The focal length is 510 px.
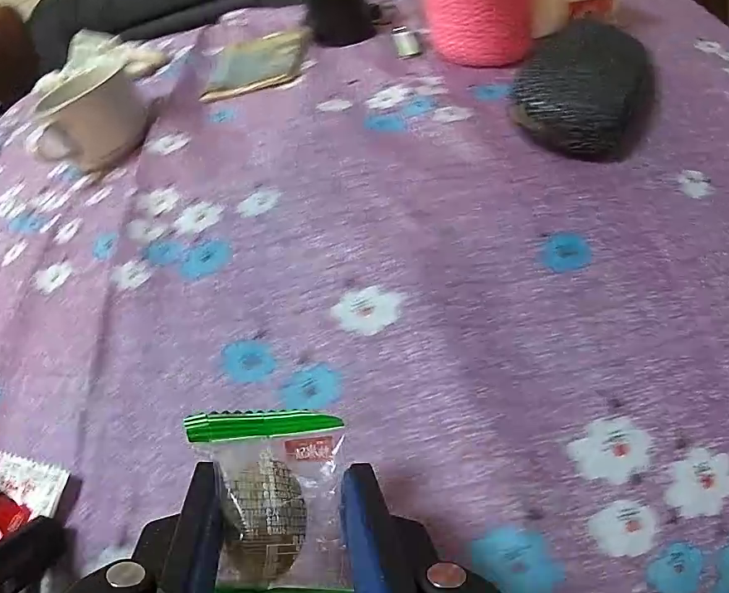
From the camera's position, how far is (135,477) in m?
0.166

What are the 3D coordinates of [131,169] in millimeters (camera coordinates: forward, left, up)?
(328, 162, 94)

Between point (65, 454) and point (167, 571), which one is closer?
point (167, 571)

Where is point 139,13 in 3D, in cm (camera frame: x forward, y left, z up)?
(120.7, 60.4, 84.1)

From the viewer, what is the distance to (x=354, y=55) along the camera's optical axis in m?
0.383

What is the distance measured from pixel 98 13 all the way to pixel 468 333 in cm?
156.0

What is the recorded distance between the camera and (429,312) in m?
0.194

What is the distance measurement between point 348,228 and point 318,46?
0.876 feet

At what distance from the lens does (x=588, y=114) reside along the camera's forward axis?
0.224m

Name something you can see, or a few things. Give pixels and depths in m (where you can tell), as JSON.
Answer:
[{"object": "red-and-white packet", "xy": [25, 488], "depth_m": 0.154}, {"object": "mug", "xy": [91, 117], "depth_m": 0.308}, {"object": "woven case", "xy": [585, 92], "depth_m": 0.231}, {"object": "green-edged clear packet", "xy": [274, 507]}]

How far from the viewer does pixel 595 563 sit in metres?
0.122

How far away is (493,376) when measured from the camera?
0.559ft

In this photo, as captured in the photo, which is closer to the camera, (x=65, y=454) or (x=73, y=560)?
(x=73, y=560)

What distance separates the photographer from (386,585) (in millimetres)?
73

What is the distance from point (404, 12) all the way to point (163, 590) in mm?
477

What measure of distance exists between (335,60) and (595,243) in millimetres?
275

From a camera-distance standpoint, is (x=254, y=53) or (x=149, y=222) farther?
(x=254, y=53)

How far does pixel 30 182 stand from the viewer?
0.367 meters
